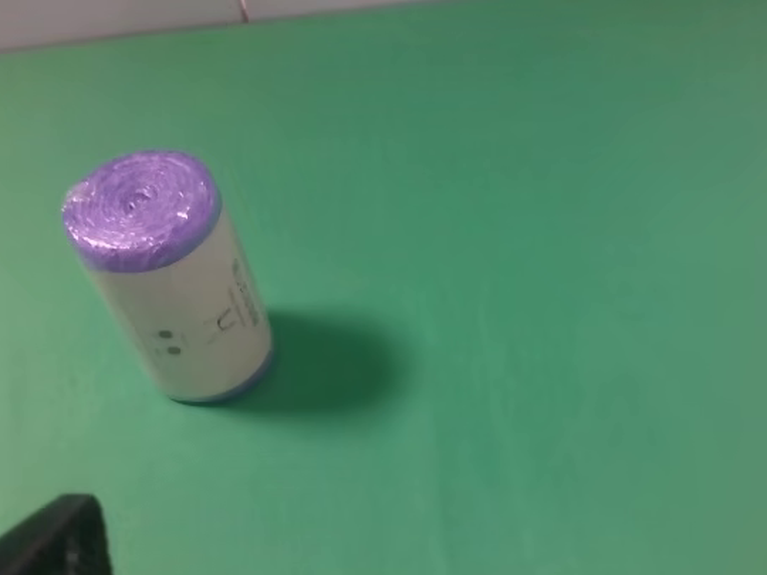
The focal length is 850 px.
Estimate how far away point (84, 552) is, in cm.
11.3
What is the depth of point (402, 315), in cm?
46.0
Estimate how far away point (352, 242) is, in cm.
49.9
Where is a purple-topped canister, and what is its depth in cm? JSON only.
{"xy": [169, 276], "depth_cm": 35.5}
